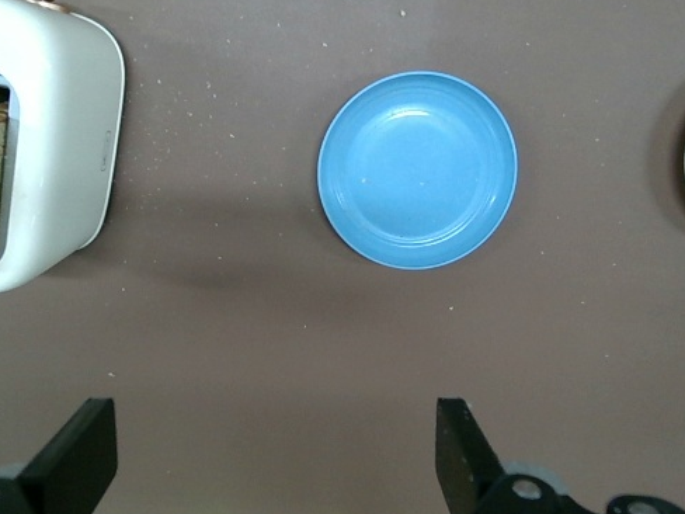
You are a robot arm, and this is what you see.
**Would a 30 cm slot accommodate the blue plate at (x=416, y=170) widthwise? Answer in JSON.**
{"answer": true}

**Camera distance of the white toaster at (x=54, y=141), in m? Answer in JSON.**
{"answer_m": 0.395}

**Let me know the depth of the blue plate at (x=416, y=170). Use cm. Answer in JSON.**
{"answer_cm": 55.4}

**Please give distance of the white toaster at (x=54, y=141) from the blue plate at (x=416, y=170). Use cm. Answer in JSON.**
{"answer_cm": 33.4}

